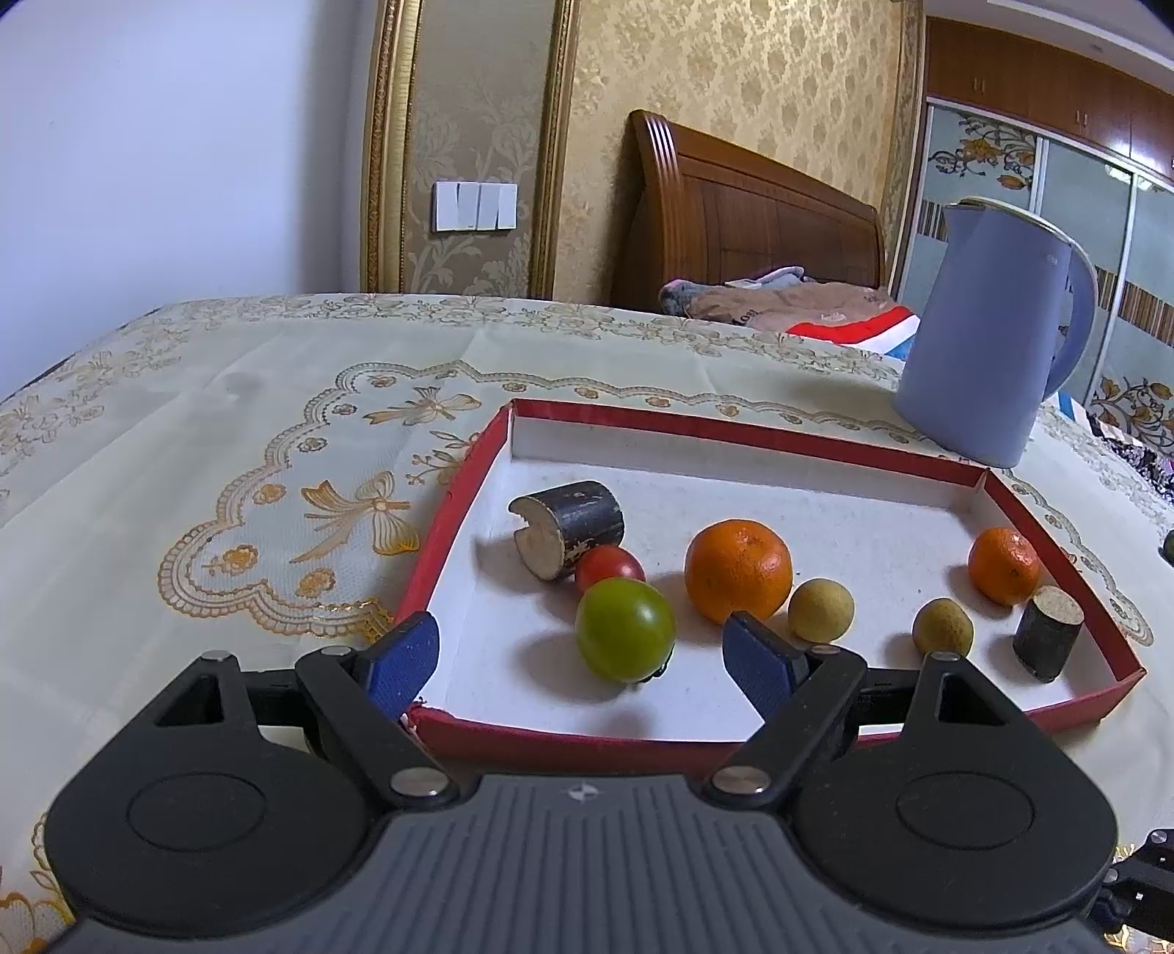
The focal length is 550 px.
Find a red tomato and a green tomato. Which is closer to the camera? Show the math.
Red tomato: pixel (610, 566), depth ≈ 19.9 cm
Green tomato: pixel (624, 639), depth ≈ 16.8 cm
Compare the depths: 16.8 < 19.9
Closer: green tomato
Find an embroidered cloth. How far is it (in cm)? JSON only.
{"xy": [221, 478], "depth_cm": 25.8}
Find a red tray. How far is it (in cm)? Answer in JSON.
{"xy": [685, 755], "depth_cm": 13.2}
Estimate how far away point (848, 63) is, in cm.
154.9
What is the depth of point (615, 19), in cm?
89.0
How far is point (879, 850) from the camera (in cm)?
4.3
